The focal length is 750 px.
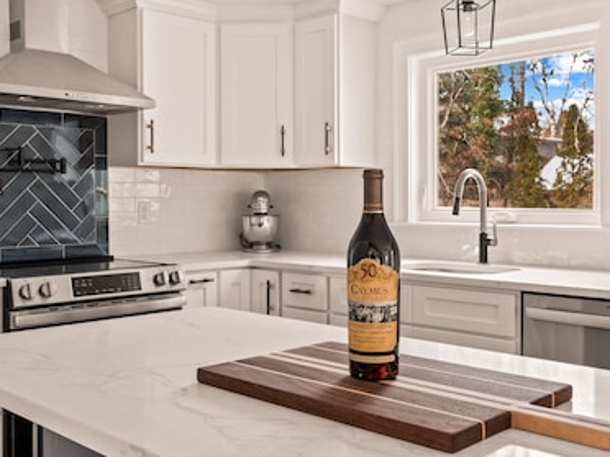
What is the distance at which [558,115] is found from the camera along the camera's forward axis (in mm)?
3674

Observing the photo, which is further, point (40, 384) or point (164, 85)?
point (164, 85)

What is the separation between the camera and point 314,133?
4.11 meters

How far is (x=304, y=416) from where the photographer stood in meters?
1.12

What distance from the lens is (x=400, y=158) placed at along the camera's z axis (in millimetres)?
4204

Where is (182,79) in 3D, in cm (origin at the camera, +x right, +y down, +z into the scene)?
(-66, -81, 408)

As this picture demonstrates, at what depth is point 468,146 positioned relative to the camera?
4050 millimetres

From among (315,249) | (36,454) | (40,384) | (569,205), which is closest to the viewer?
(40,384)

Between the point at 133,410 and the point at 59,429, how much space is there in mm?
111

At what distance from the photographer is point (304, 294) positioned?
3.75 meters

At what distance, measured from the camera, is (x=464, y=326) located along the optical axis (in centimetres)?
307

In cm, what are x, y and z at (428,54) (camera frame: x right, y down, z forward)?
(68, -95, 409)

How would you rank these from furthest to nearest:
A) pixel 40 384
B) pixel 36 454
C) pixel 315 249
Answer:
pixel 315 249 → pixel 36 454 → pixel 40 384

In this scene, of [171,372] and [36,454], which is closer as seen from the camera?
[171,372]

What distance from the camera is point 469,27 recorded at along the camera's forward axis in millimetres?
3841

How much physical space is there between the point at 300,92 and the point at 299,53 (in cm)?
22

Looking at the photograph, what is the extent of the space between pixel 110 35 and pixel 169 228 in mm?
1130

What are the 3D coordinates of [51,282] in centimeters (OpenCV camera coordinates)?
(-106, 22, 318)

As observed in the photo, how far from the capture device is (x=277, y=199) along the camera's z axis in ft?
15.8

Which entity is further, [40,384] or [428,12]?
[428,12]

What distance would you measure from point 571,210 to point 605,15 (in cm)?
91

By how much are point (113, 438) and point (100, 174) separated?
3.26 m

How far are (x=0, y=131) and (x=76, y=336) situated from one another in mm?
2307
